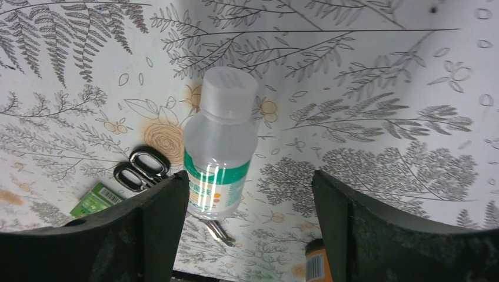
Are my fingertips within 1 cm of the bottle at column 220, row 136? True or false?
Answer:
false
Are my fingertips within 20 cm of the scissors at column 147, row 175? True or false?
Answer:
true
